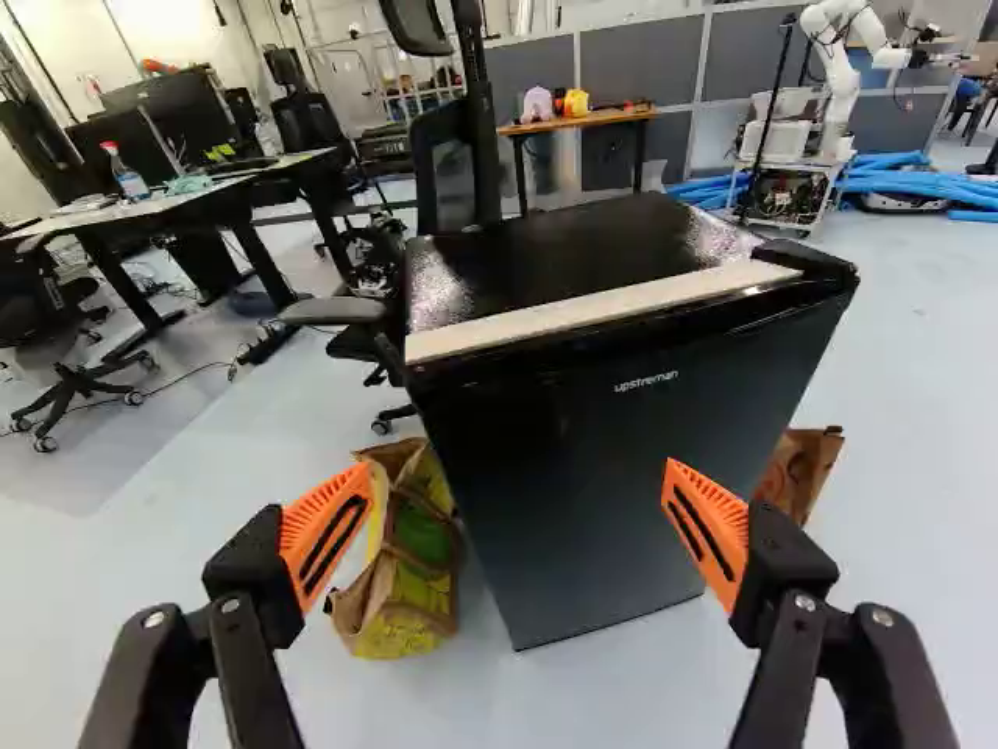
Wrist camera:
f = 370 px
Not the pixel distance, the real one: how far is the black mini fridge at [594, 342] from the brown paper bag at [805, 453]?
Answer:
They're about 761 millimetres apart.
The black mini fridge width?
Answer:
About 442 millimetres across.
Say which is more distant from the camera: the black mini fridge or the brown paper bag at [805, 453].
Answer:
The brown paper bag, by depth.
